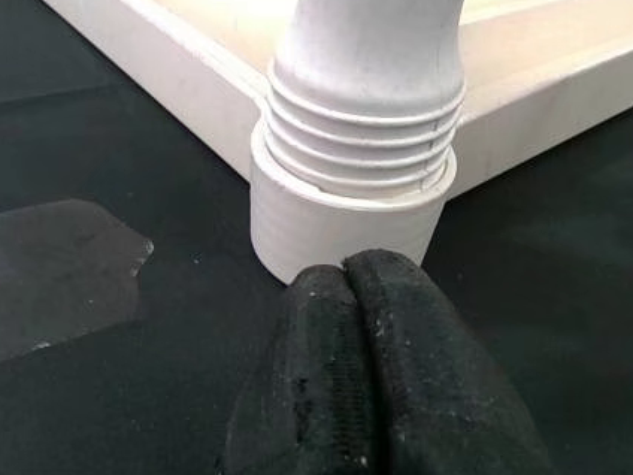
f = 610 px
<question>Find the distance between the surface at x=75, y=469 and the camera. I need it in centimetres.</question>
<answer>Around 10.6 cm.</answer>
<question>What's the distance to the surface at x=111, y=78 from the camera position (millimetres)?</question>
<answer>Around 201 mm.</answer>
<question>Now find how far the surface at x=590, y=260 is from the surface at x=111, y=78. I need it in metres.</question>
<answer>About 0.160 m.</answer>
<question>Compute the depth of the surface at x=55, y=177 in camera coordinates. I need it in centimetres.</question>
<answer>Somewhere near 15.0 cm.</answer>
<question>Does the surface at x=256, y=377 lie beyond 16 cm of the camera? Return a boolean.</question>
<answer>False</answer>
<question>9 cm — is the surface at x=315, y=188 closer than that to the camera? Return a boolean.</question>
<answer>False</answer>
